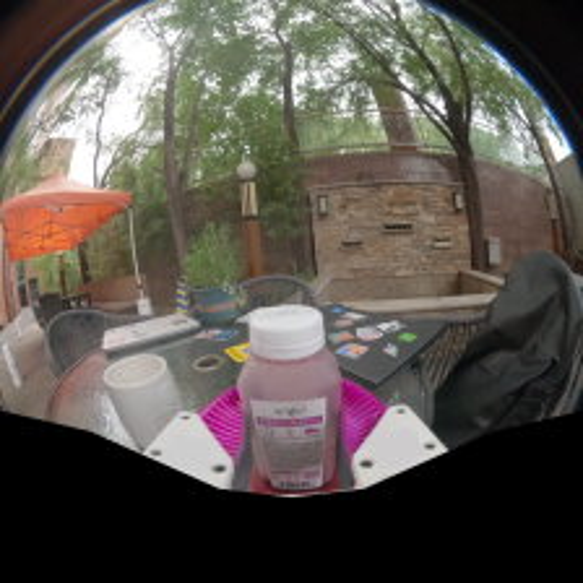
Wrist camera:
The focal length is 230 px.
Report the depth value at the spot at pixel <339, 149>. In feet, please. 9.8 ft
As seen in the photo, which lies farther from the camera: the spot at pixel <121, 311> or the spot at pixel <407, 196>? The spot at pixel <121, 311>
depth of the spot at pixel <428, 188>
In feet, please. 8.9 ft
Judge whether the spot at pixel <381, 152> lies more than 21 ft away from the camera. Write 1 for yes and 0 for no. 0
Give me the range from the camera to the spot at pixel <425, 199>. In feet, please. 9.0 ft
Let me check the distance from the spot at pixel <407, 196> to the spot at pixel <292, 173>. In feet, please. 5.6 ft
How far from the spot at pixel <121, 311> is the spot at pixel <381, 152> (feet)? 17.6 ft
